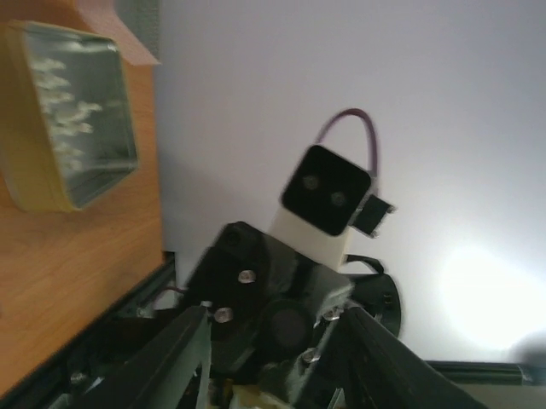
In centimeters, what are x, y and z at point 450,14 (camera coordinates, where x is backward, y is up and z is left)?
(-70.7, 41.1, -38.5)

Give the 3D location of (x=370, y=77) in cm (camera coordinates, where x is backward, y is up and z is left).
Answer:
(-74.0, 28.6, -22.4)

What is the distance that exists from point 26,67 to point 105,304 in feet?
1.137

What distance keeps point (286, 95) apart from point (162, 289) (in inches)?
20.11

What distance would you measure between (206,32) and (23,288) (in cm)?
63.4

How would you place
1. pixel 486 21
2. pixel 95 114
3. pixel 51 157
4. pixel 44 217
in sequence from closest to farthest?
pixel 51 157 < pixel 44 217 < pixel 95 114 < pixel 486 21

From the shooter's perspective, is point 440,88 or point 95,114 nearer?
point 95,114

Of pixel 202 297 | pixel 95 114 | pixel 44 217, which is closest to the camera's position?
pixel 202 297

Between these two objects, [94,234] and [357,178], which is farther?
[94,234]

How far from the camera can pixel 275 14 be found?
73.7 centimetres

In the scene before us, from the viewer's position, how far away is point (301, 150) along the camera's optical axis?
0.771 m

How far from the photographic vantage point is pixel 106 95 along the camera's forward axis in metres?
0.468

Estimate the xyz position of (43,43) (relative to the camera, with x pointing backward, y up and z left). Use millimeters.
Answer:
(-367, 180, 252)

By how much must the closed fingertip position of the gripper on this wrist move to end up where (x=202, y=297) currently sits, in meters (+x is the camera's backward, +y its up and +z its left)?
(-0.088, -0.016, 0.039)

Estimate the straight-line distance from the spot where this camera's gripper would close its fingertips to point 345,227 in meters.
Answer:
0.105

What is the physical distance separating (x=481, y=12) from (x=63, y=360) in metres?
0.969

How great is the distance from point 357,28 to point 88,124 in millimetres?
595

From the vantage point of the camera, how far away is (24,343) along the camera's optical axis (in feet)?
1.136

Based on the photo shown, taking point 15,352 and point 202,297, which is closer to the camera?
point 202,297

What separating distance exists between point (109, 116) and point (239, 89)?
1.160 feet

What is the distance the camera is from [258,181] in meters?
0.785

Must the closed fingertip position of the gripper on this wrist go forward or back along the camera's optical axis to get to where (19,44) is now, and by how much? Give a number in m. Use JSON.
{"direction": "forward", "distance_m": 0.187}

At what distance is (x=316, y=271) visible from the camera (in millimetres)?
180

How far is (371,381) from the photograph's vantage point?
0.214ft

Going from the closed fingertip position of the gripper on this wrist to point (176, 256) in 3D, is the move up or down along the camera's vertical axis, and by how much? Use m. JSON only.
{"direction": "down", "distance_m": 0.091}

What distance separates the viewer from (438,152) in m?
0.750

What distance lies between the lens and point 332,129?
75.0 centimetres
